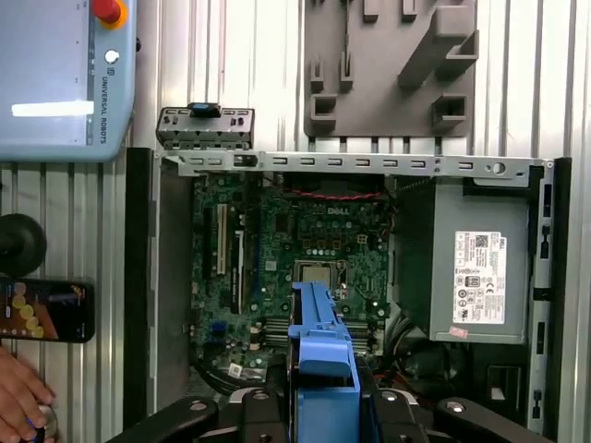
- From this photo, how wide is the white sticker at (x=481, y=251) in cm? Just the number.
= 4.2
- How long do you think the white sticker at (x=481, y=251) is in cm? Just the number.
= 7.7
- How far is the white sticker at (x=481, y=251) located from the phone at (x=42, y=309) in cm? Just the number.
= 52.4
